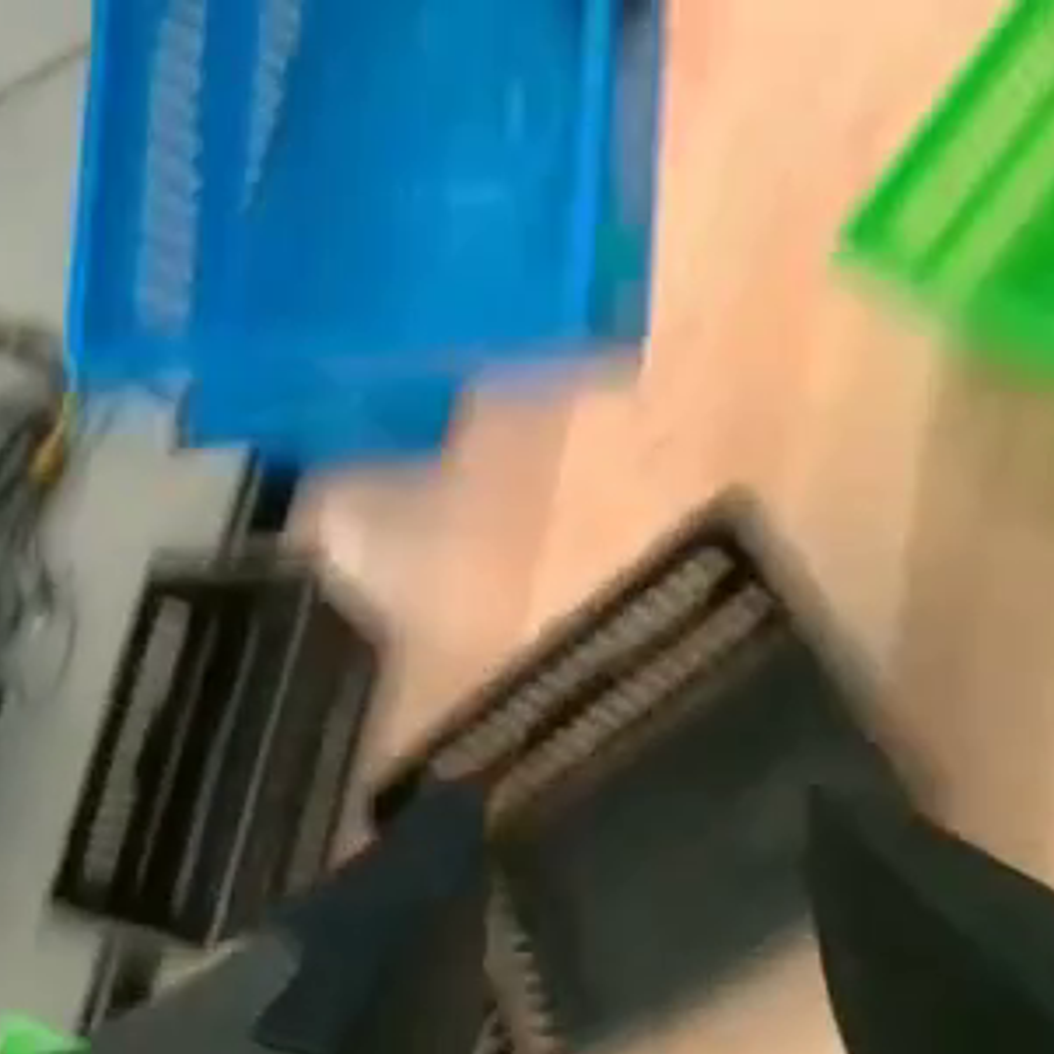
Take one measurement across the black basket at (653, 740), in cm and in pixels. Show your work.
Actual span ≈ 10.9 cm
Edges: (544, 642), (734, 969)
Apparent span = √((734 − 544)² + (969 − 642)²) = 378 px
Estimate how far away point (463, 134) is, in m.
0.26
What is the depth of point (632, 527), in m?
0.40
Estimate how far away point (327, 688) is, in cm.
42.4
